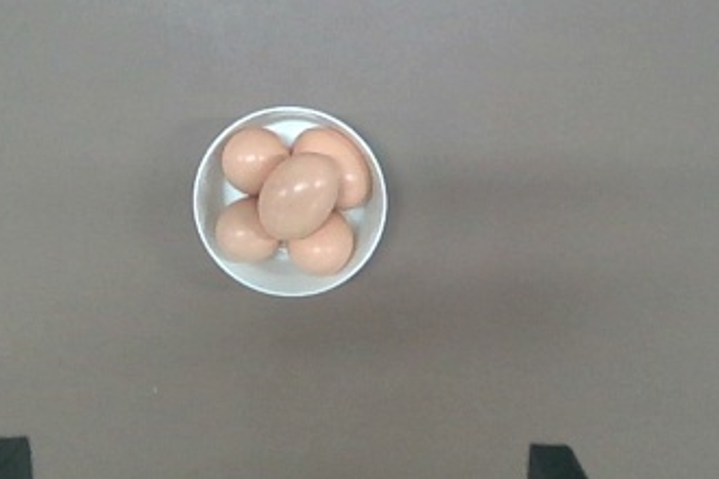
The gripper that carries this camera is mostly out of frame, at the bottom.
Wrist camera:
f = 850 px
Q1. find the forward offset of the topmost egg @ (x=299, y=192) from the fingertips along the gripper's axis
In mm, please. Roughly is fine. Number only.
A1. 345

